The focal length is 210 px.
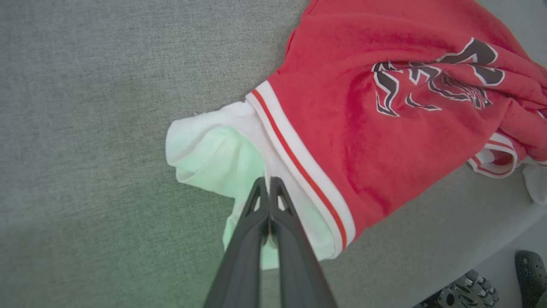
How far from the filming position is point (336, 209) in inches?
5.11

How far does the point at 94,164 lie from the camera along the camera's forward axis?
122 mm

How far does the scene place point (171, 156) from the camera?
12.9cm

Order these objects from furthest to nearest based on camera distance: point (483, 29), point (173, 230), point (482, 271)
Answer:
point (482, 271) > point (483, 29) > point (173, 230)

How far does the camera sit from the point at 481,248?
0.191 meters

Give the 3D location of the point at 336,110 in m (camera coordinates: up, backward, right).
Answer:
(0.028, -0.154, 0.048)

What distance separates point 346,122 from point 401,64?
0.078 meters

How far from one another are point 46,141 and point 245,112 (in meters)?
0.120

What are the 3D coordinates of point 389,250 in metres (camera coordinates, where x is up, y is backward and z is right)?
(-0.081, -0.163, 0.093)

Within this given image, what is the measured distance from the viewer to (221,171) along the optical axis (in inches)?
5.13

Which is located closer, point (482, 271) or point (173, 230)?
point (173, 230)

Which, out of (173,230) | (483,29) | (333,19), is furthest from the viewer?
(483,29)

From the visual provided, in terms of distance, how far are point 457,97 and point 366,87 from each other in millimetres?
93

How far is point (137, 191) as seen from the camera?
125 mm

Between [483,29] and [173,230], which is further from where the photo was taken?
[483,29]

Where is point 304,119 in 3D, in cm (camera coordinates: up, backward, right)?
(2.1, -14.5, 2.2)

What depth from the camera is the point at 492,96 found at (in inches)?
7.64

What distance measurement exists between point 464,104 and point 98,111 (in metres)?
0.280

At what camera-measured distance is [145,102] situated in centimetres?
13.3

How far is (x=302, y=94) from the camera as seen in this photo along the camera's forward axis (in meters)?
0.147

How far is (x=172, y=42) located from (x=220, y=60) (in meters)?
0.036

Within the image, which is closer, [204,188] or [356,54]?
[204,188]

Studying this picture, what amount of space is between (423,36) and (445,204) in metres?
0.148
